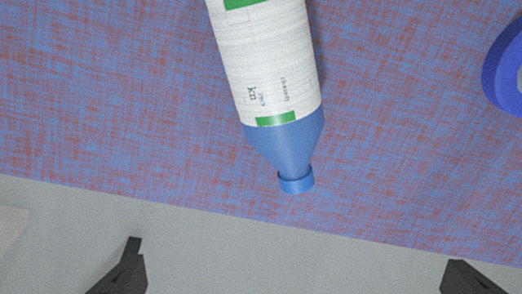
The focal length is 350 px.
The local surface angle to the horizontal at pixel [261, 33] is 4°.
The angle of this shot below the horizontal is 63°.
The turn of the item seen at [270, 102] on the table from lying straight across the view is 76°.
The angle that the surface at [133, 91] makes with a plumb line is 90°.
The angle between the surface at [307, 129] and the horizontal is 26°.
